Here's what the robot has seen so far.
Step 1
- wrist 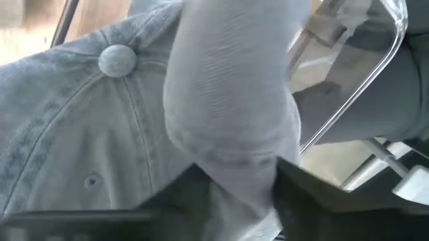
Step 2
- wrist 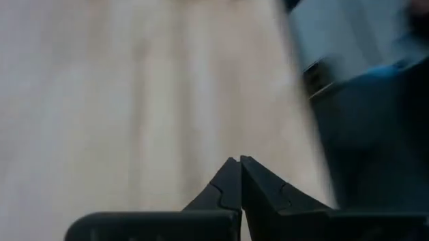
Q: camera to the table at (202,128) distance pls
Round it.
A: 25 centimetres
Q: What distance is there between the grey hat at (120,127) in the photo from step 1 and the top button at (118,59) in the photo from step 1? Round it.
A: 4 centimetres
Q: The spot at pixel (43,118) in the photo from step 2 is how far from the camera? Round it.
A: 21 centimetres
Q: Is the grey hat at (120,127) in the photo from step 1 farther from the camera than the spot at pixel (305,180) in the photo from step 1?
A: yes
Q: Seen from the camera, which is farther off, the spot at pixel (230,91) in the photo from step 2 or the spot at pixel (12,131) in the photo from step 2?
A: the spot at pixel (230,91) in the photo from step 2
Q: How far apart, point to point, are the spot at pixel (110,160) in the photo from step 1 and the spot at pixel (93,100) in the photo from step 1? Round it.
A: 3 centimetres
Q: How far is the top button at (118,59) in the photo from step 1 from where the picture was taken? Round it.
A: 11 centimetres
